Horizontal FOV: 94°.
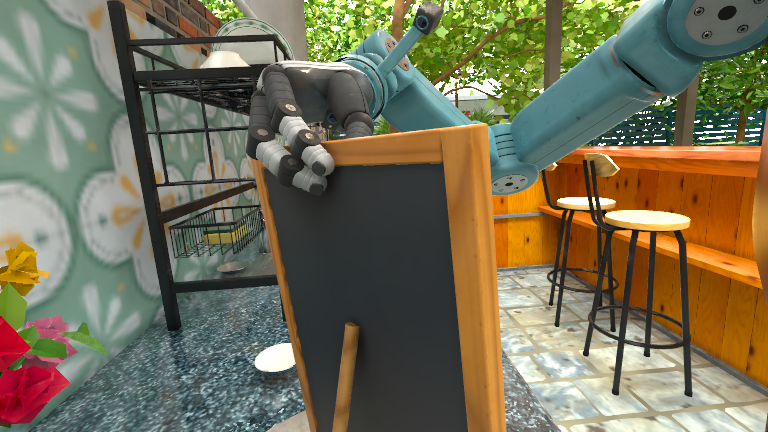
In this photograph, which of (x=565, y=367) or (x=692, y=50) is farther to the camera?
(x=565, y=367)

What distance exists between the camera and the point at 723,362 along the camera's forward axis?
1.712 metres

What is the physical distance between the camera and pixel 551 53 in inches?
112.30

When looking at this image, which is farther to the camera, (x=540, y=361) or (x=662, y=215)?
(x=540, y=361)

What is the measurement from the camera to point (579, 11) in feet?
12.867

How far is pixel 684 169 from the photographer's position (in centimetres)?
163.3

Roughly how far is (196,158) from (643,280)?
2458mm

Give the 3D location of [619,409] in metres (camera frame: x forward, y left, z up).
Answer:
(1.495, -0.974, -0.800)

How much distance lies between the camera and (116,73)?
2.205 ft

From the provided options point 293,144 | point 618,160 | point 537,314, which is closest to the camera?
point 293,144

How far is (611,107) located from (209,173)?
1.004 m

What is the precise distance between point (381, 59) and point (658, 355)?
7.248 feet

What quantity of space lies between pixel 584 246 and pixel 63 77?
3007 millimetres

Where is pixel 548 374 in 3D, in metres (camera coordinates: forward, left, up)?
(1.740, -0.792, -0.763)

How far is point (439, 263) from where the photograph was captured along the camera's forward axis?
0.591 feet

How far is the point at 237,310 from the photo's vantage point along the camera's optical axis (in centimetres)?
76.8

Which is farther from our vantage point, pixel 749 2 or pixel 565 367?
pixel 565 367

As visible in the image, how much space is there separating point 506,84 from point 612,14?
4.121 feet

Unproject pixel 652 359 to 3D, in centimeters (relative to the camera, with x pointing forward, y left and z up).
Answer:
(180.8, -134.2, -71.7)

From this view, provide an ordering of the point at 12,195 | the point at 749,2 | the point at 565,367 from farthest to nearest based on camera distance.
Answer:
the point at 565,367 → the point at 12,195 → the point at 749,2

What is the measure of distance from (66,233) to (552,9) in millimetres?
3294

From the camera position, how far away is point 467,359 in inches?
7.13

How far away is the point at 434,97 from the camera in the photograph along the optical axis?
1.453 feet
